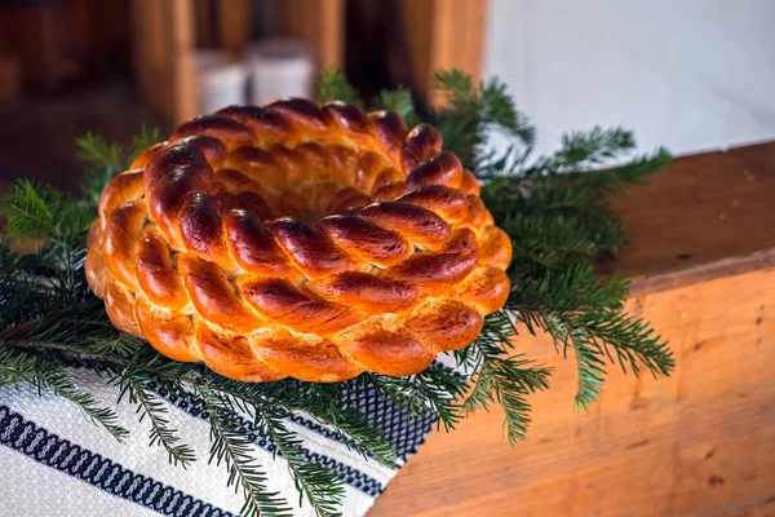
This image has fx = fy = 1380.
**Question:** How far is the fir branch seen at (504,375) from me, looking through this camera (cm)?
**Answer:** About 102.2 cm.

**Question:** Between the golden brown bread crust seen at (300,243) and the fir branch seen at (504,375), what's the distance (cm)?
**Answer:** About 20.0 cm.

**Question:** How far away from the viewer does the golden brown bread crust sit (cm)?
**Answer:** About 92.5 cm.

